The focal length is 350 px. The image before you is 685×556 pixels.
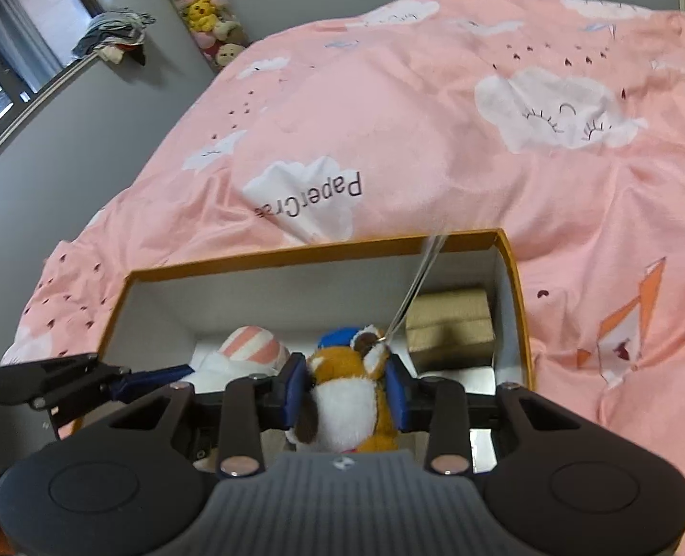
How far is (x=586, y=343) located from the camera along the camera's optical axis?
198mm

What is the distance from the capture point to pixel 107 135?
49.22 inches

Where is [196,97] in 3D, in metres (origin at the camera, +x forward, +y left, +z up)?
(1.688, 0.809, 1.000)

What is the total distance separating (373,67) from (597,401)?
0.427 m

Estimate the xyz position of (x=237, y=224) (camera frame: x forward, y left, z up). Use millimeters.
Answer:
(430, 131, 67)

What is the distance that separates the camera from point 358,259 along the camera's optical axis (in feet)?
0.773

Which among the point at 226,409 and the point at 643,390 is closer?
the point at 226,409

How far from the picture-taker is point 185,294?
29.4 cm

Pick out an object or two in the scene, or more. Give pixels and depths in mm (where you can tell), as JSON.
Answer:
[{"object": "pink cloud-print duvet", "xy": [447, 123], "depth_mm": 331}, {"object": "orange box", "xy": [265, 259], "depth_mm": 247}, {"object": "red panda plush", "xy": [347, 386]}]

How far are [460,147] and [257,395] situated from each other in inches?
11.98

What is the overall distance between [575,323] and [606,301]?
29mm

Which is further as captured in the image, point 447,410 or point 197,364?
point 197,364

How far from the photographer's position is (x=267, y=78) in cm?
73.1

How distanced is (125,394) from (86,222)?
4.744 feet

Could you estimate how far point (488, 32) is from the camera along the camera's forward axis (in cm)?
50.8

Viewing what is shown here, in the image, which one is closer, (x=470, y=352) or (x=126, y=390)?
(x=126, y=390)

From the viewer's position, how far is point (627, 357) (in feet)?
0.627

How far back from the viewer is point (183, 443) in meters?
0.068
